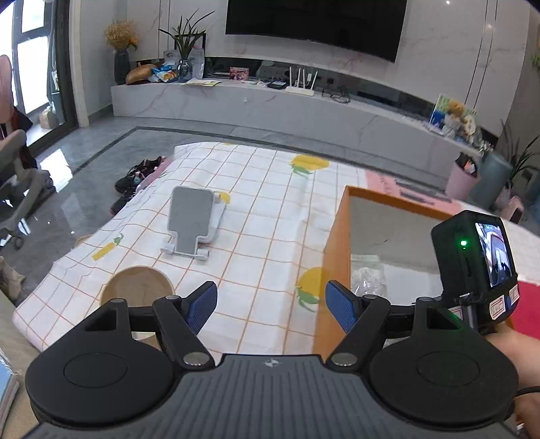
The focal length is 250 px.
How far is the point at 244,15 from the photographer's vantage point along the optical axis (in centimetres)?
126.6

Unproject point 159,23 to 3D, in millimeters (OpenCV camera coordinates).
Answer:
(-916, -1663, 1405)

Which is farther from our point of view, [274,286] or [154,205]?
[154,205]

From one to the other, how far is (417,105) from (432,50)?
1.545 ft

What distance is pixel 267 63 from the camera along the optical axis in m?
1.58

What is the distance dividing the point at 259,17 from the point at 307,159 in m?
1.44

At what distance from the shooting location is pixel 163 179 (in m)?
0.47

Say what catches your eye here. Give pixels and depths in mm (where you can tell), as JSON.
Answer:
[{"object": "checked cloth", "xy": [263, 203], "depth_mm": 434}, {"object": "grey phone stand", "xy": [191, 221], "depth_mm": 332}, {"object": "box", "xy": [332, 243]}, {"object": "brown paper cup", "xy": [137, 292], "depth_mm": 219}]

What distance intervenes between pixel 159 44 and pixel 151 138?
93.9cm

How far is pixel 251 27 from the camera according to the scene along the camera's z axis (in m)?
1.32

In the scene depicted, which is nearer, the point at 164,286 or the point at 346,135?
the point at 164,286

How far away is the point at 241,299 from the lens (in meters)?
0.30

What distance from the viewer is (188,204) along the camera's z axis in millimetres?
331

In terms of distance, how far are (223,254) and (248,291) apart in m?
0.07

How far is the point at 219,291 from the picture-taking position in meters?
0.30

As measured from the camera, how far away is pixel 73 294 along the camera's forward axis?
255 millimetres

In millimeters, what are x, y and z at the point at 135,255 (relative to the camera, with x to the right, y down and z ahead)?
(-193, 40, 321)

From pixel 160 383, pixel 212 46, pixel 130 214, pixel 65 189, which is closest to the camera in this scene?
pixel 160 383
